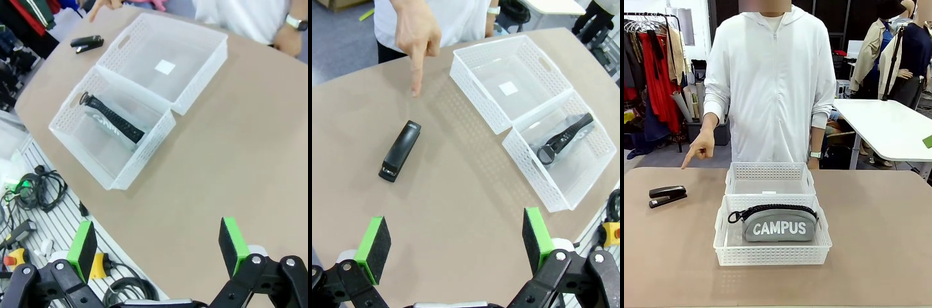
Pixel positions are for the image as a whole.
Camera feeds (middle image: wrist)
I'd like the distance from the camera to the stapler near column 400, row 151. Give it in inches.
17 inches
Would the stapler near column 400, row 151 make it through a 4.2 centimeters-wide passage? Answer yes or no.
yes
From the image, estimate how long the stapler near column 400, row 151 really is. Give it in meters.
0.12 meters
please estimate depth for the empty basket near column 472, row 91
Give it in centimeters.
55 centimeters
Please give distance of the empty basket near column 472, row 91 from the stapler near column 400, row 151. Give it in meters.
0.23 meters
